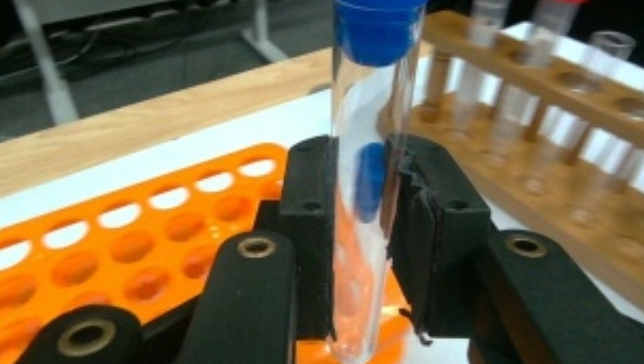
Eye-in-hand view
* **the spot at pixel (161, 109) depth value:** 393 mm
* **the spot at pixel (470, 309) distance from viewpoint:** 80 mm
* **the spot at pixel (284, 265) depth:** 67 mm
